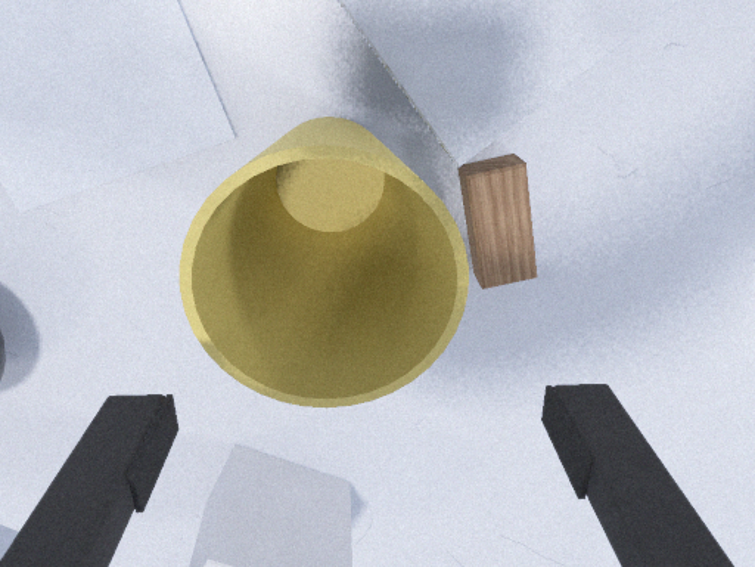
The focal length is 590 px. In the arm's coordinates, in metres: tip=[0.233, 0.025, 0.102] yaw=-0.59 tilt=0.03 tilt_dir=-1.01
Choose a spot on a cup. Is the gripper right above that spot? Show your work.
Cup: at (323, 269)
Going straight down, the gripper lands at: (349, 211)
Offset right in the image ~ -0.011 m
Offset up in the image ~ -0.013 m
Image right, in the arm's axes = (cos(yaw), sin(yaw)) = (cos(-0.59), sin(-0.59)) = (0.831, -0.556)
Image up, in the arm's axes = (-sin(yaw), cos(yaw)) = (0.556, 0.831)
Move = offset right * image right + offset up * image up = -0.011 * (0.831, -0.556) + (-0.013) * (0.556, 0.831) = (-0.016, -0.005) m
Goal = tip + move = (0.233, 0.025) + (-0.016, -0.005) = (0.217, 0.020) m
Length of the move = sqrt((-0.016)**2 + (-0.005)**2) = 0.017 m
Lined up (within 0.02 m)? 0.017 < 0.02, so yes
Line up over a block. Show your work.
Block: at (499, 220)
Going straight down, the gripper lands at: (349, 211)
Offset right in the image ~ 0.061 m
Offset up in the image ~ -0.001 m
Image right, in the arm's axes = (cos(yaw), sin(yaw)) = (cos(-0.59), sin(-0.59)) = (0.831, -0.556)
Image up, in the arm's axes = (-sin(yaw), cos(yaw)) = (0.556, 0.831)
Move = offset right * image right + offset up * image up = 0.061 * (0.831, -0.556) + (-0.001) * (0.556, 0.831) = (0.050, -0.035) m
Goal = tip + move = (0.233, 0.025) + (0.050, -0.035) = (0.283, -0.010) m
Length of the move = sqrt(0.050**2 + (-0.035)**2) = 0.061 m
Lined up before the move (within 0.02 m)? 0.061 >= 0.02, so no
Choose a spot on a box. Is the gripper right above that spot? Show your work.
Box: at (273, 516)
Going straight down, the gripper lands at: (349, 211)
Offset right in the image ~ -0.039 m
Offset up in the image ~ -0.136 m
Image right, in the arm's axes = (cos(yaw), sin(yaw)) = (cos(-0.59), sin(-0.59)) = (0.831, -0.556)
Image up, in the arm's axes = (-sin(yaw), cos(yaw)) = (0.556, 0.831)
Move = offset right * image right + offset up * image up = -0.039 * (0.831, -0.556) + (-0.136) * (0.556, 0.831) = (-0.108, -0.091) m
Goal = tip + move = (0.233, 0.025) + (-0.108, -0.091) = (0.125, -0.066) m
Length of the move = sqrt((-0.108)**2 + (-0.091)**2) = 0.141 m
Lined up (within 0.02 m)? 0.141 >= 0.02, so no
